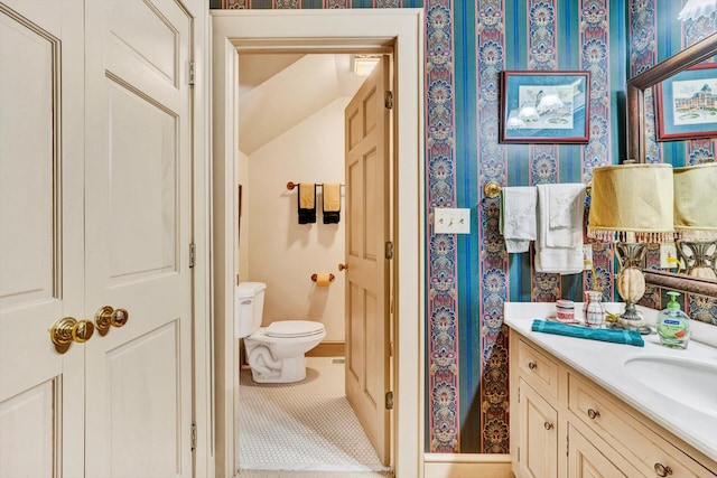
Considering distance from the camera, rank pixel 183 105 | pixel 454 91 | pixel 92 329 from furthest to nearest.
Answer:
pixel 454 91, pixel 183 105, pixel 92 329

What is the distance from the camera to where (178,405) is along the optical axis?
141 centimetres

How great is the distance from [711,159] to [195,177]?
5.95 ft

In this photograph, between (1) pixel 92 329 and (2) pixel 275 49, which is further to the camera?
(2) pixel 275 49

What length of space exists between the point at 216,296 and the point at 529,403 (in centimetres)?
134

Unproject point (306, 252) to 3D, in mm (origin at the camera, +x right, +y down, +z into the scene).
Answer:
(-454, 117, 3406)

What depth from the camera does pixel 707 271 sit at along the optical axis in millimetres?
1333

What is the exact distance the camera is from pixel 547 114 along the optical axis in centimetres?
170

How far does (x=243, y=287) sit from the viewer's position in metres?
2.88

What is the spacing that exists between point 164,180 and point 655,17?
1975 mm

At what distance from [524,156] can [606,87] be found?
1.53 ft

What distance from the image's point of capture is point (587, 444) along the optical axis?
1112 mm

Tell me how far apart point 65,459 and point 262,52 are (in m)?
1.63

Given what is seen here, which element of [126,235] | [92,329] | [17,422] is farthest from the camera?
[126,235]

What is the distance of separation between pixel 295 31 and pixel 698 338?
6.30 ft

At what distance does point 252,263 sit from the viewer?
11.2ft

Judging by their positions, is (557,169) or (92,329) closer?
(92,329)

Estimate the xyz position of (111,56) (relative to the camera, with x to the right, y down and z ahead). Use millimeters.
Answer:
(-659, -487, 1042)

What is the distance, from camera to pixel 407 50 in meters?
1.66

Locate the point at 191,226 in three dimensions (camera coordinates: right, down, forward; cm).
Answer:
(-64, -5, 149)

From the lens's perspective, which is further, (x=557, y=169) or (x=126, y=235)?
(x=557, y=169)

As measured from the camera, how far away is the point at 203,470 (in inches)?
61.3

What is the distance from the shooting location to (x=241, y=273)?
3.32 m
